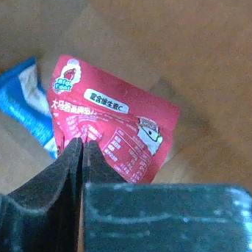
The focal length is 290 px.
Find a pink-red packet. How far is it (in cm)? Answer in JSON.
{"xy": [120, 123], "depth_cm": 16.6}
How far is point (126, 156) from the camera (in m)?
0.163
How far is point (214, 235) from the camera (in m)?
0.031
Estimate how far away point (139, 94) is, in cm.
17.9
